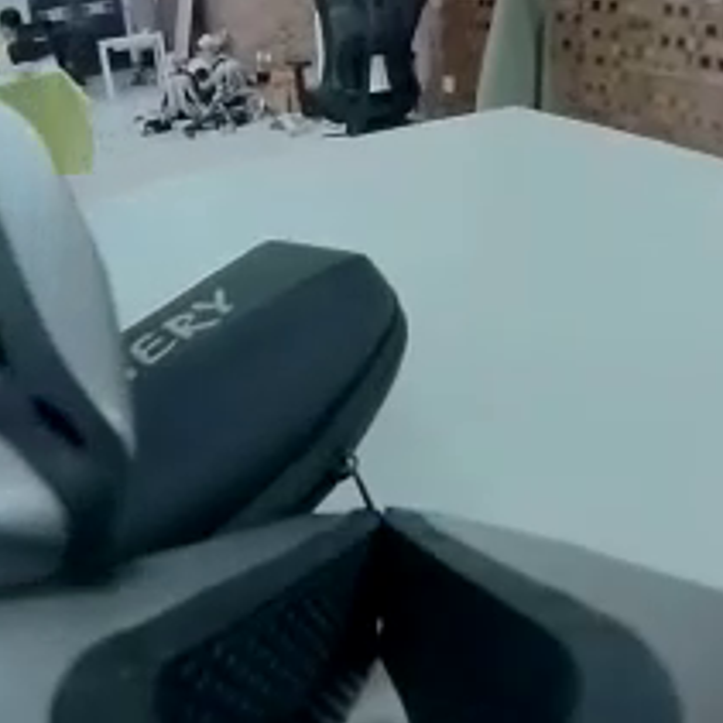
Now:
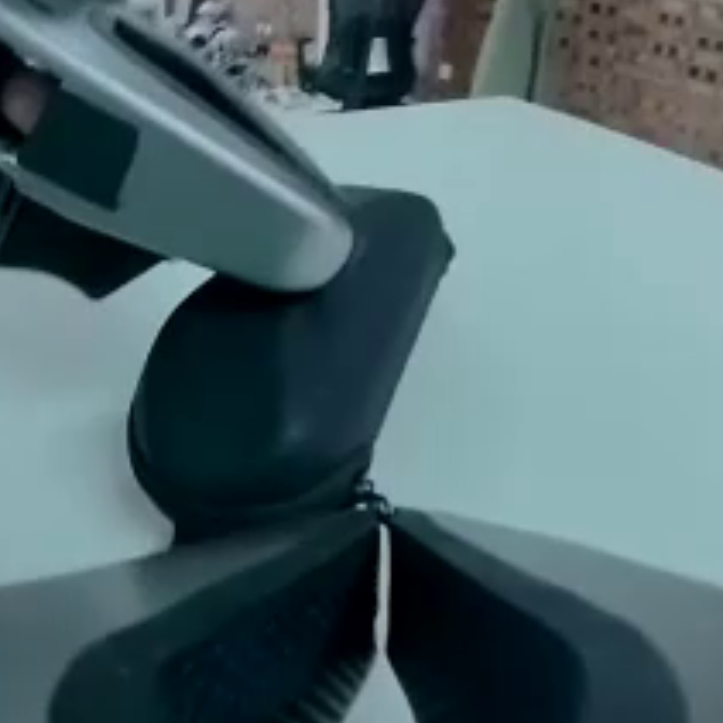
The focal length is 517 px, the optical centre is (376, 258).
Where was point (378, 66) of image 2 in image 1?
[379, 85]
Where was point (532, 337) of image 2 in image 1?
[571, 443]
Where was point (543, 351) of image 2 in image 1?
[586, 465]
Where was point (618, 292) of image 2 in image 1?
[678, 357]
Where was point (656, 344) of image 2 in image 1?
out of view
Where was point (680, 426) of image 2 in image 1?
out of view
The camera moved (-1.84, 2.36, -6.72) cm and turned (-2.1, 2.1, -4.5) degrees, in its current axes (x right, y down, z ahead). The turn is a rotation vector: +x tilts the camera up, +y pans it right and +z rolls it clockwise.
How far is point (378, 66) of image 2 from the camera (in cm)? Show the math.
Same point in image 1: (379, 85)
Lens distortion: small
Without the rotation = (379, 85) rotated by (2.1, -2.1, 4.5) degrees = (374, 64)
Disparity in x = 374 - 378 = -4 px, too small to triangulate
Estimated depth: about 222.4 cm
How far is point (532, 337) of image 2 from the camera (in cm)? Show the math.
Same point in image 1: (571, 443)
Lens distortion: too large to triangulate
Estimated depth: about 23.3 cm
